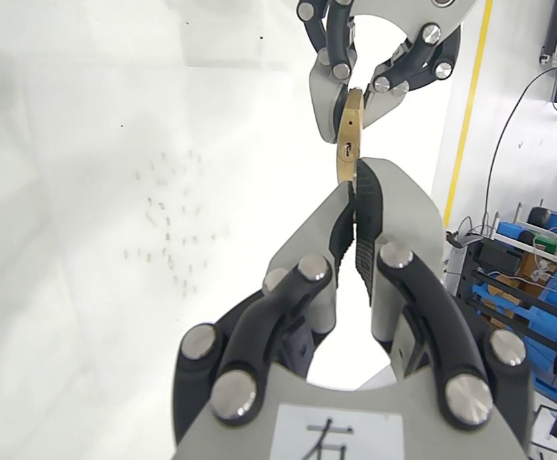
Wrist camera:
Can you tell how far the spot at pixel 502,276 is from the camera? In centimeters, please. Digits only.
247.5

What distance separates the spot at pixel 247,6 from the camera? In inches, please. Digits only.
10.0

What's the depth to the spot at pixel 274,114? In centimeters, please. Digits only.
30.9

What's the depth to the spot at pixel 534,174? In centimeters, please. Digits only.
312.5

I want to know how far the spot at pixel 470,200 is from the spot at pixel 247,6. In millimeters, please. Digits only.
2630

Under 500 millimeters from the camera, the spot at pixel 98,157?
Yes

